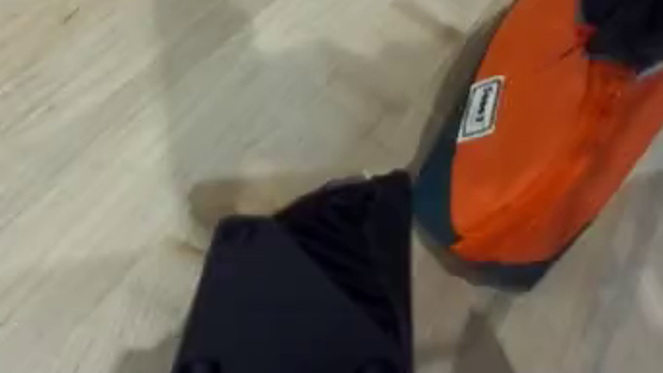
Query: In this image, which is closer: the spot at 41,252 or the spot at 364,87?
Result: spot at 41,252
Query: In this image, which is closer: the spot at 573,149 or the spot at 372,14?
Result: spot at 573,149
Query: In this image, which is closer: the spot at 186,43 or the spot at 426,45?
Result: spot at 186,43
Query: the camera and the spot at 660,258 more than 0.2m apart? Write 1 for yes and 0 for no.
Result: 1
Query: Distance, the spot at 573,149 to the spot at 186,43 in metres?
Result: 0.188
